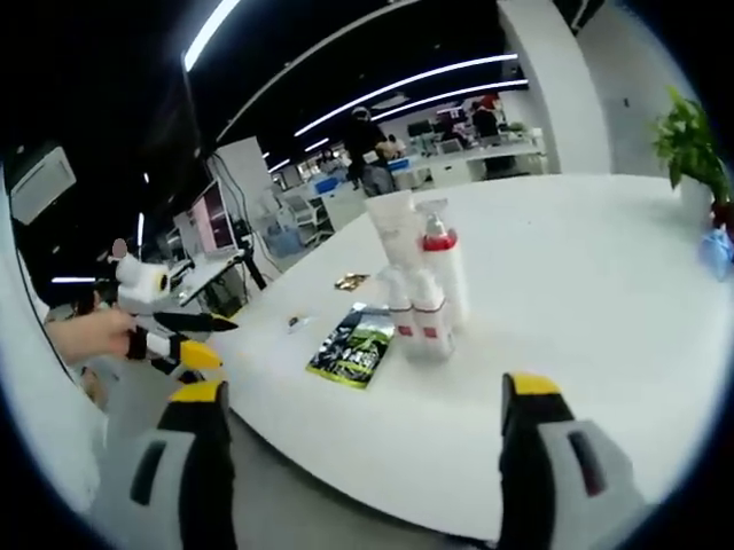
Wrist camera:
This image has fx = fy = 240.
Find the depth of the spot at pixel [267, 229]. Answer in meters. approximately 4.10 meters
How far away does the spot at pixel [474, 243] sit from the point where this was shot? Answer in meters. approximately 0.48 meters
Camera-to-spot at pixel [345, 189] range? Answer in meters. approximately 2.88 meters
In three-dimensional space, how far apart are the spot at pixel [267, 229] and the spot at pixel [551, 274]? Answer in meters. approximately 4.40 meters
Give an estimate of the distance between the spot at pixel [424, 139] and the spot at pixel [474, 243]. Answer in meters. approximately 4.81 meters
The spot at pixel [419, 314] is how far from the camera? Answer in meters. approximately 0.24 meters
How far do you reckon the spot at pixel [345, 189] is from the spot at pixel [419, 314]? Answer in meters. approximately 2.87 meters
Is the spot at pixel [424, 139] nearer than 2.3 meters to the camera or not? no
